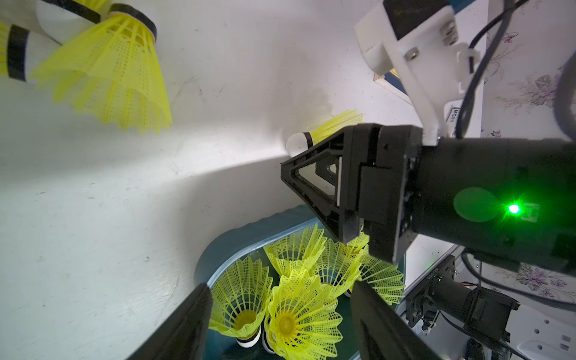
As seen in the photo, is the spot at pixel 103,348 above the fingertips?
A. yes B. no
B
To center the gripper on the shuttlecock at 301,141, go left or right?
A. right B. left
A
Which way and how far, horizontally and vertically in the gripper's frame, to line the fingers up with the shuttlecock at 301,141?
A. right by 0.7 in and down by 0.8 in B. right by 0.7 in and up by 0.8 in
B
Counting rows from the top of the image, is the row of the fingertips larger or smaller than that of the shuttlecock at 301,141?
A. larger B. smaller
A
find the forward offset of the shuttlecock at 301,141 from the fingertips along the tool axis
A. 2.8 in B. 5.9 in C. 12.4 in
B
